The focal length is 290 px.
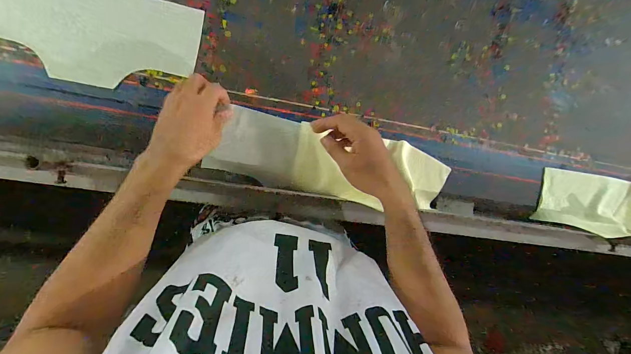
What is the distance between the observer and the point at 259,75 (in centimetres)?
47.8

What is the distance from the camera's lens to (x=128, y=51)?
442 mm

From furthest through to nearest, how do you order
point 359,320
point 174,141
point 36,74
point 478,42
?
point 478,42, point 36,74, point 174,141, point 359,320

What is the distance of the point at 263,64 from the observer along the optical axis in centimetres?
48.1

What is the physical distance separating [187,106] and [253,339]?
30.2 centimetres

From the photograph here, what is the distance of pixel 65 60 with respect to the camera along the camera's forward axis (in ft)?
1.39

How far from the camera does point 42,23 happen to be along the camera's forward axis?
416 mm

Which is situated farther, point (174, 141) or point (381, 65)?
point (381, 65)

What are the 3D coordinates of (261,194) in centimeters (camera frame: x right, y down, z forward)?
(-9.5, 3.0, 50.4)

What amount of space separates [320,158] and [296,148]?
0.147ft

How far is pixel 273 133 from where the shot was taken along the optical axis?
0.48 m

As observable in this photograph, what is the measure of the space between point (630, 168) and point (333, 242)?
69.8 cm

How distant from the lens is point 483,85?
0.54 metres

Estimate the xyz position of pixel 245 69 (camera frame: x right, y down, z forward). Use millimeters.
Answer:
(-115, -177, 473)

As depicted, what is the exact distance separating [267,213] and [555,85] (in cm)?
61.7

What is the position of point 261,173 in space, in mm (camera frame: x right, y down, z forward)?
(-93, -6, 496)

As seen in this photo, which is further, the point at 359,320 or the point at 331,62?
the point at 331,62

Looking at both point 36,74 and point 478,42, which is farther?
point 478,42

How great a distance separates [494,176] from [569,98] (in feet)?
0.67

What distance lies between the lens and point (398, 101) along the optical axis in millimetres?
524

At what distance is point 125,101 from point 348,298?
1.415ft

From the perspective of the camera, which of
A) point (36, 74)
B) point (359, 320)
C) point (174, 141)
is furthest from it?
point (36, 74)

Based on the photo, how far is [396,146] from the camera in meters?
0.50
